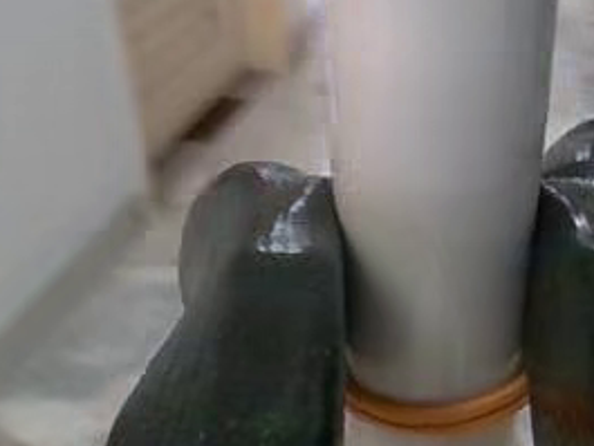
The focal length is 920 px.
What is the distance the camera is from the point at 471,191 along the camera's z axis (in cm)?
8.1

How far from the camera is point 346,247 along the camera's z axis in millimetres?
88

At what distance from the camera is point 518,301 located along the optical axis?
91mm

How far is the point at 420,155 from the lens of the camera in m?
0.080

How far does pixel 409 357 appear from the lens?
0.089 m

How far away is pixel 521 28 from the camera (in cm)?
7.5

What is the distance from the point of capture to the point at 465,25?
73mm
